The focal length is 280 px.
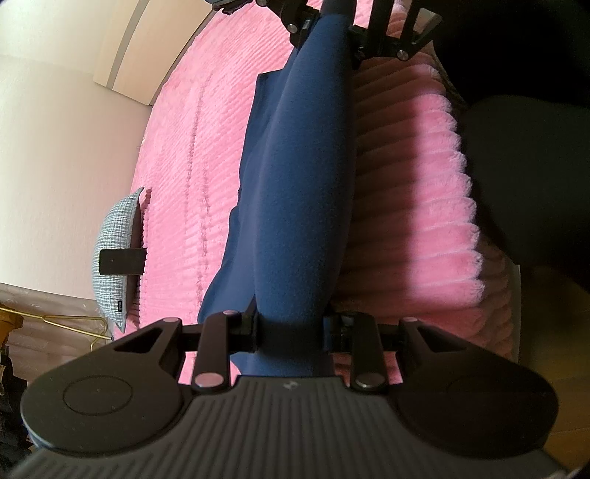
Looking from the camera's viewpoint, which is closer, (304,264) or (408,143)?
(304,264)

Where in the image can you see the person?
(527,155)

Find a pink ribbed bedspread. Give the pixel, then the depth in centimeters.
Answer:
(412, 206), 17.3 centimeters

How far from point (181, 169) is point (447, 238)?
1.922 feet

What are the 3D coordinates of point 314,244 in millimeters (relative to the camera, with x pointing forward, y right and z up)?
(119, 10, -4)

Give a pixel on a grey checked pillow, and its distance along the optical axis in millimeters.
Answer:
(115, 229), 717 millimeters

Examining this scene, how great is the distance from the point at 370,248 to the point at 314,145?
97mm

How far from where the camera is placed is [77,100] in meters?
1.028

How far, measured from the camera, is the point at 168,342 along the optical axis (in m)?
0.077

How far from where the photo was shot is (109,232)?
0.716m

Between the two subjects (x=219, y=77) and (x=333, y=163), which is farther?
(x=219, y=77)

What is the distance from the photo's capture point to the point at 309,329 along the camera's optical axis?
117 mm

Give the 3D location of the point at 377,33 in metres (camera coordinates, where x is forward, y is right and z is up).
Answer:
(0.134, 0.055, 0.130)

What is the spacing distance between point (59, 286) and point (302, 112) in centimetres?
143.5

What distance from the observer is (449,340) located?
74mm

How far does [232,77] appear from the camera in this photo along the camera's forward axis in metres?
0.489

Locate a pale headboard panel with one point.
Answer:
[144,51]

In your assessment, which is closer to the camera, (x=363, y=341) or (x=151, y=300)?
(x=363, y=341)

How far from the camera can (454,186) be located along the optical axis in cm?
15.5

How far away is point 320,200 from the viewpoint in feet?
0.396

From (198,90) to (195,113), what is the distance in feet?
0.343
